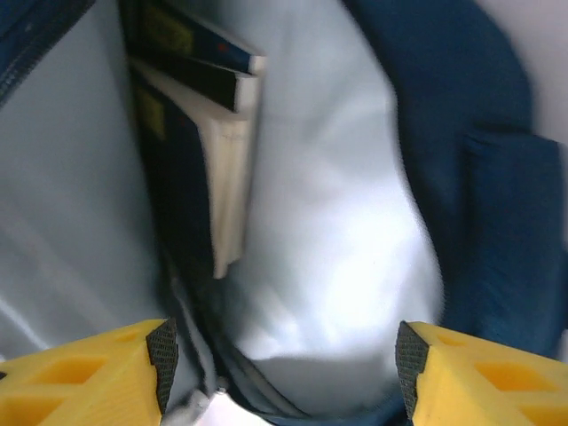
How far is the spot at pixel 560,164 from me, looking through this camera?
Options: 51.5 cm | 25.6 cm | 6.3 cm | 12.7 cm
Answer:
12.7 cm
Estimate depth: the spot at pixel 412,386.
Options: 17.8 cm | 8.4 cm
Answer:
8.4 cm
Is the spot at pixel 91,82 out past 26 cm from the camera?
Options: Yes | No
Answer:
No
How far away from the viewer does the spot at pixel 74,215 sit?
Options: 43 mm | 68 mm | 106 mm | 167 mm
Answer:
167 mm
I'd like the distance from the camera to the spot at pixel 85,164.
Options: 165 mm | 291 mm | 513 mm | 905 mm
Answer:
165 mm
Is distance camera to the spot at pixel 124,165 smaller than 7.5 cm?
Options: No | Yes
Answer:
No
